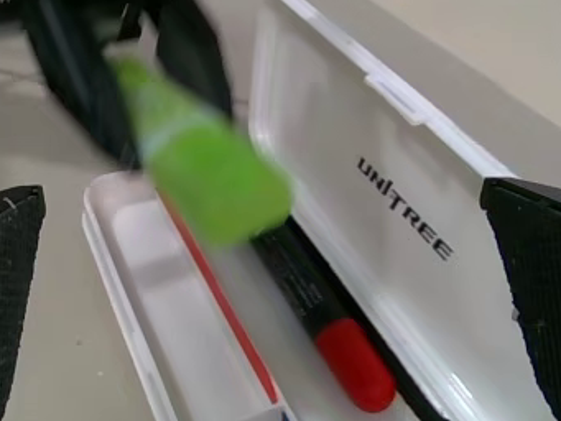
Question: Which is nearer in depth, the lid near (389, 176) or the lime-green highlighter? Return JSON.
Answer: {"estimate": "lime-green highlighter"}

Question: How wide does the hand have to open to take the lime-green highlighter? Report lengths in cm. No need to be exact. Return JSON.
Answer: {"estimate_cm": 3}

